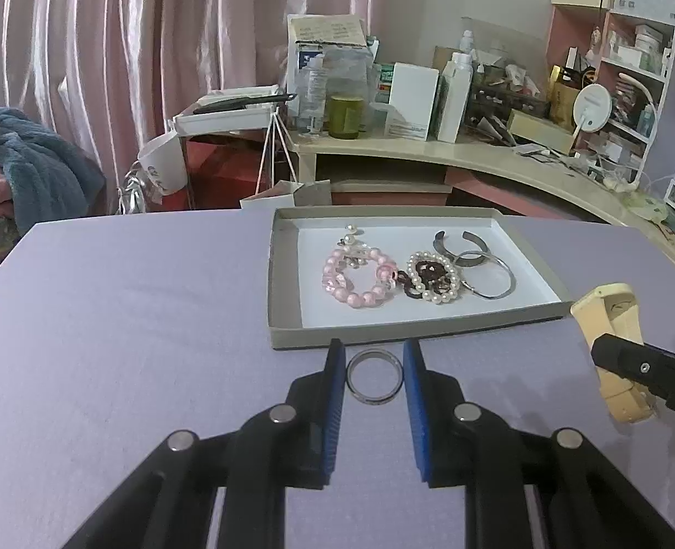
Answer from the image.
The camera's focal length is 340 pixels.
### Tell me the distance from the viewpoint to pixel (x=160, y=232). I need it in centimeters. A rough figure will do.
40 centimeters

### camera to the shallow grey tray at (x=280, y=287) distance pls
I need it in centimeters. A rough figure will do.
32 centimeters

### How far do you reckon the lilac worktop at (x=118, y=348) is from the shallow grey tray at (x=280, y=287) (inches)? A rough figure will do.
7 inches

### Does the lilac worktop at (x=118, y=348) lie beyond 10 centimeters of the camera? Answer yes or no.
yes

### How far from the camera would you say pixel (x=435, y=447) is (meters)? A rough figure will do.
0.07 meters

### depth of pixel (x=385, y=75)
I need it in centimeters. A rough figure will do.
71 centimeters

